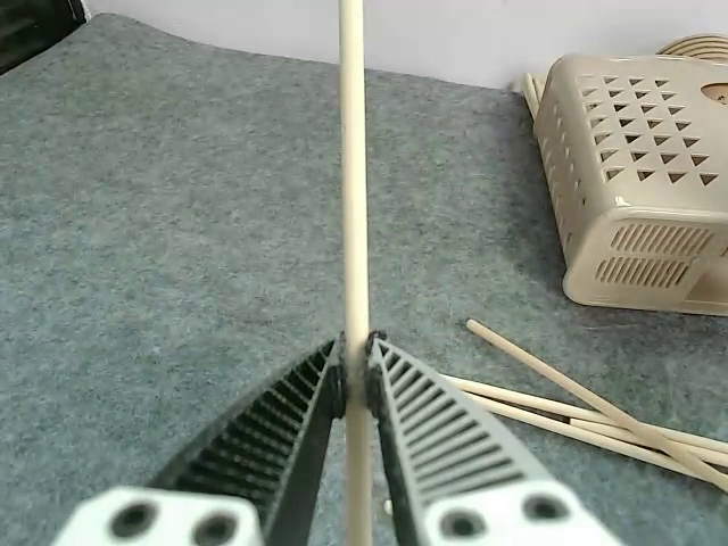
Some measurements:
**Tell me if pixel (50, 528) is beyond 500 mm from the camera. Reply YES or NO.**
NO

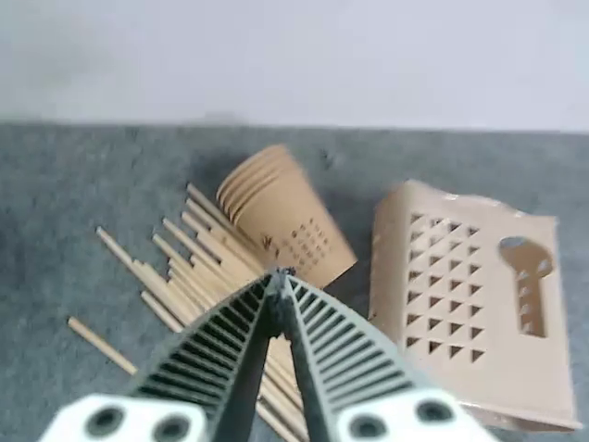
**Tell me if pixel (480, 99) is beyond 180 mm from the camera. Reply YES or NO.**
YES

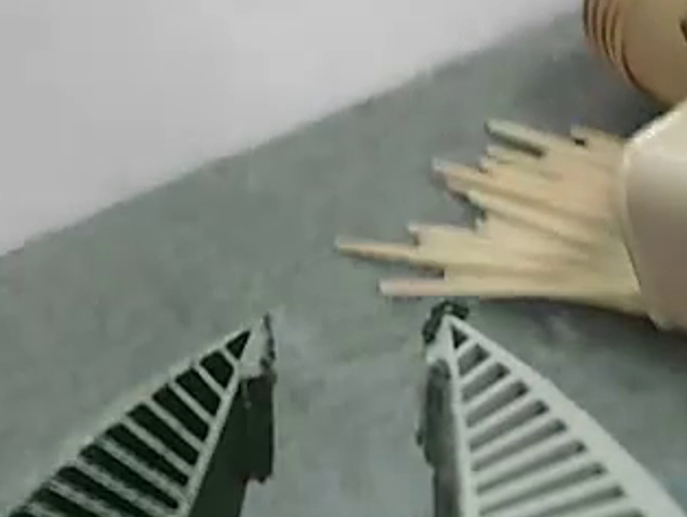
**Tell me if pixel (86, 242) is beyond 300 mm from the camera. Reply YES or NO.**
YES

